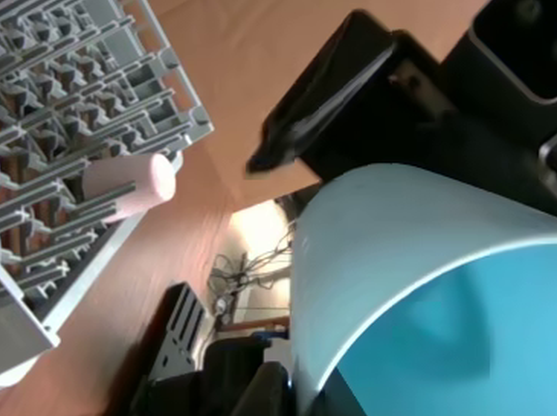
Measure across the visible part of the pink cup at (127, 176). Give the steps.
Physical size ≈ 6.7 cm
Endpoints: (123, 156), (136, 214)
Apparent size = sqrt((136 - 123)^2 + (214 - 156)^2) = 59 px
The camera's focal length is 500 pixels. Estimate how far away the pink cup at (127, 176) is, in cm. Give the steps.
Distance = focal length * physical size / apparent size = 500 * 6.7 / 59 = 56.8 cm
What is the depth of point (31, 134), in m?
0.53
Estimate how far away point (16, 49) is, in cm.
54.0
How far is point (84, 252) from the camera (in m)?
0.53
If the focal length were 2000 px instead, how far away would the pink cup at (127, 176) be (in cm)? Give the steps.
Distance = focal length * physical size / apparent size = 2000 * 6.7 / 59 = 227.1 cm
